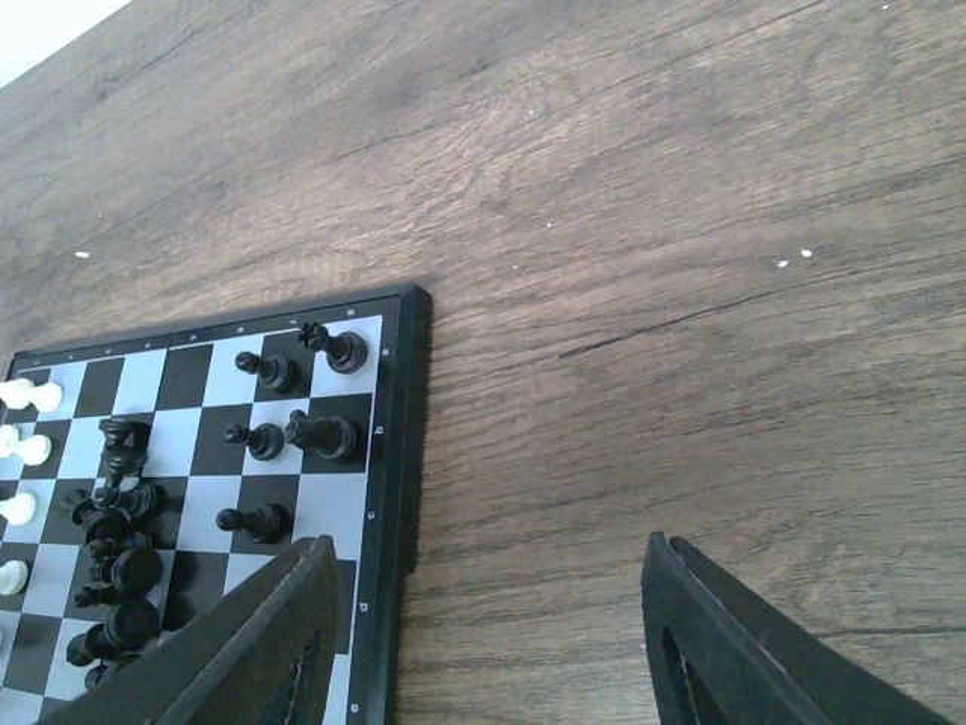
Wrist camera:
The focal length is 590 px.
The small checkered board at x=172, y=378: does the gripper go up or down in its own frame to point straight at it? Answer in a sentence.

In gripper coordinates, the vertical direction toward the small checkered board at x=172, y=378 is down.

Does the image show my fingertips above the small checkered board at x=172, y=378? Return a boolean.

False.

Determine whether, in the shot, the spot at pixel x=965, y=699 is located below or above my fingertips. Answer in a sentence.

In the shot, the spot at pixel x=965, y=699 is below the fingertips.

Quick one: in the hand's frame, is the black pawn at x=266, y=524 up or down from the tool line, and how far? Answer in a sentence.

The up/down offset of the black pawn at x=266, y=524 from the tool axis, in gripper coordinates, is 8.3 cm down.

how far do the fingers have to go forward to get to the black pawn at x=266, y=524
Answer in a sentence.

The black pawn at x=266, y=524 lies ahead of the gripper tips, along the gripper axis, by 10.8 cm.

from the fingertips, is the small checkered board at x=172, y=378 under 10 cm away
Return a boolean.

false

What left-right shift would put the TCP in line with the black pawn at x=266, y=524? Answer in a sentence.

The lateral shift required before the jaws line up with the black pawn at x=266, y=524 is 8.6 cm left.

